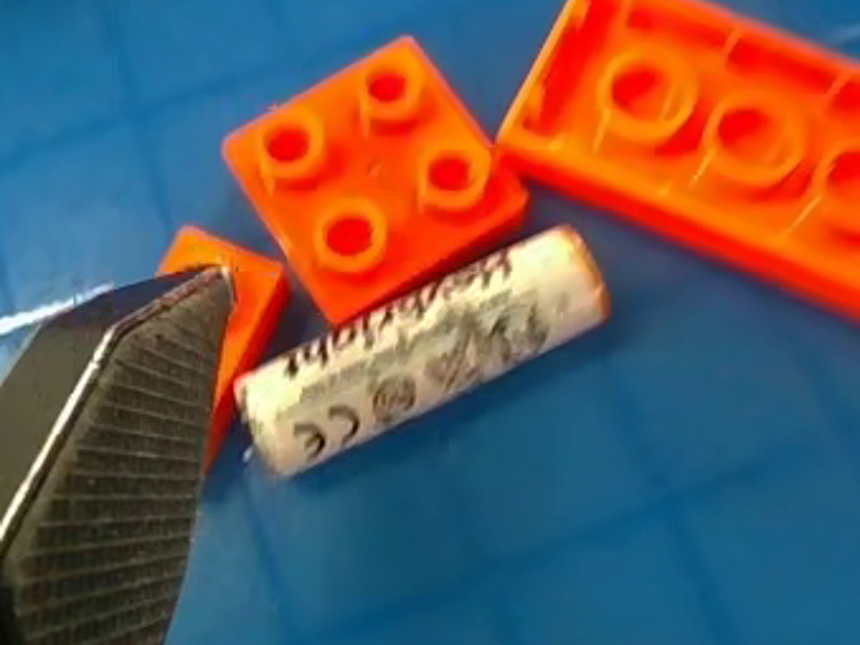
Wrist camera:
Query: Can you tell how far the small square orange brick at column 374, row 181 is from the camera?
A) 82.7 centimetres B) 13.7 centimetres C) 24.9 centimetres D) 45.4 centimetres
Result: B) 13.7 centimetres
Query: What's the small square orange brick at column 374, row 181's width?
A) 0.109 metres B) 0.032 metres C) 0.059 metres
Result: B) 0.032 metres
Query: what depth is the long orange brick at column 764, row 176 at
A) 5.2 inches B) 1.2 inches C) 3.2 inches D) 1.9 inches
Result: A) 5.2 inches
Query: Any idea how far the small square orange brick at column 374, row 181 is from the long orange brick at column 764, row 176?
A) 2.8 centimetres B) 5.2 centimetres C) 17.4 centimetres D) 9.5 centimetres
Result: B) 5.2 centimetres
